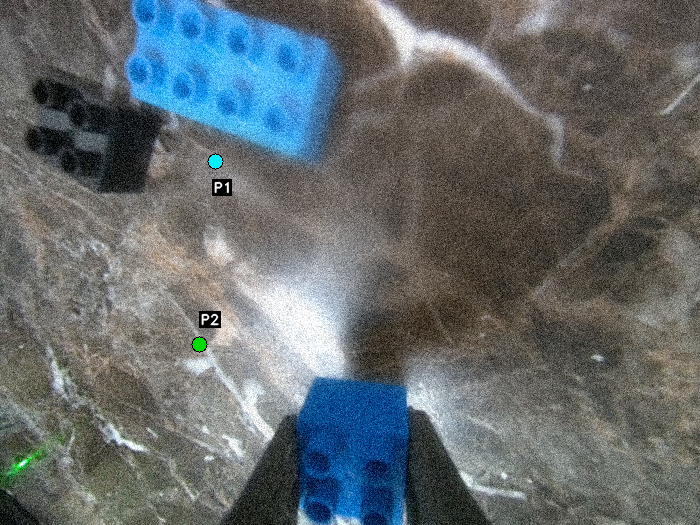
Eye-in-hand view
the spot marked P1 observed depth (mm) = 120
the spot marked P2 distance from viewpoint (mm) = 140
